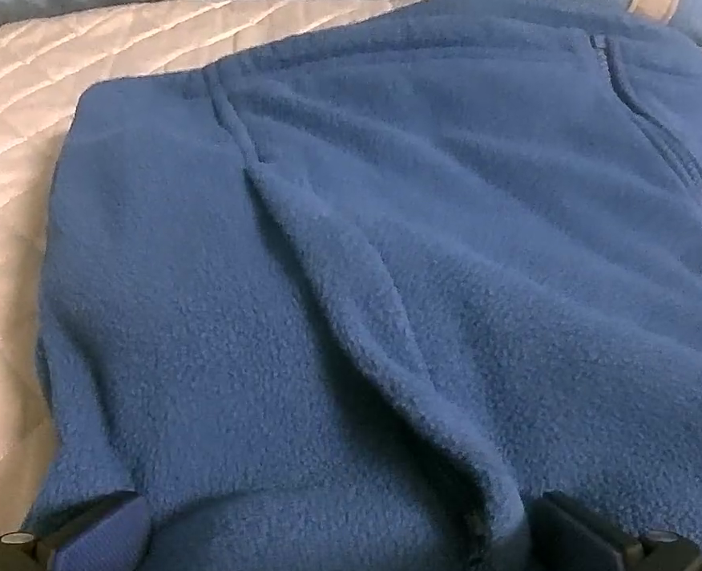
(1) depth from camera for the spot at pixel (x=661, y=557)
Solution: The camera is 8.0 cm from the spot at pixel (x=661, y=557).
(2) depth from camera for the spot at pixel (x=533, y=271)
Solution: The camera is 18.9 cm from the spot at pixel (x=533, y=271).
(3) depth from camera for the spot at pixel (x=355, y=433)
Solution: The camera is 14.4 cm from the spot at pixel (x=355, y=433).
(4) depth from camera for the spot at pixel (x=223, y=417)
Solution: The camera is 14.4 cm from the spot at pixel (x=223, y=417).
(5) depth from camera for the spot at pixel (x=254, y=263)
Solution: The camera is 17.1 cm from the spot at pixel (x=254, y=263).
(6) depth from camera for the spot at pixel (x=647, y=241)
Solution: The camera is 20.9 cm from the spot at pixel (x=647, y=241).
